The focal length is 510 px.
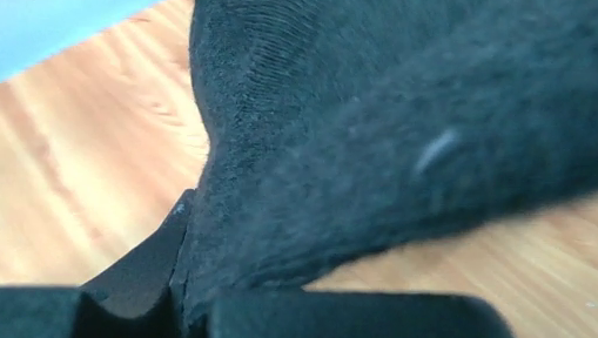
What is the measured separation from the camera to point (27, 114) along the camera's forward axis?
467 millimetres

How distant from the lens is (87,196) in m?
0.420

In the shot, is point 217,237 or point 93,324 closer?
point 93,324

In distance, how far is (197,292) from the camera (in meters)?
0.076

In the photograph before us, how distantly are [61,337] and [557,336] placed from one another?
422 millimetres

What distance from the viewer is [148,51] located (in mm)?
529

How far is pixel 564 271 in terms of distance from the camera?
41.9 cm

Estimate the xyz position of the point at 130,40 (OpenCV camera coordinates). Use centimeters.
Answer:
(-18.8, -14.4, 53.7)

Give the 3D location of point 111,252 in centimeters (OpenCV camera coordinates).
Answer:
(-15.1, 6.8, 39.4)

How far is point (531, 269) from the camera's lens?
1.370 feet

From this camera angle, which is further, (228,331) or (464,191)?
(464,191)

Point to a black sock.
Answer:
(392,93)

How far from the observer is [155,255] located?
3.63 inches

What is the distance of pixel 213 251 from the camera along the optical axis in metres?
0.095

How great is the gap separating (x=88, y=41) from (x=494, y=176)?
54.2cm

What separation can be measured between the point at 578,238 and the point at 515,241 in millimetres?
50

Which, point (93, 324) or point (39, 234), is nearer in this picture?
point (93, 324)

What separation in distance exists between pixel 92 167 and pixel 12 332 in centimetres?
44.3
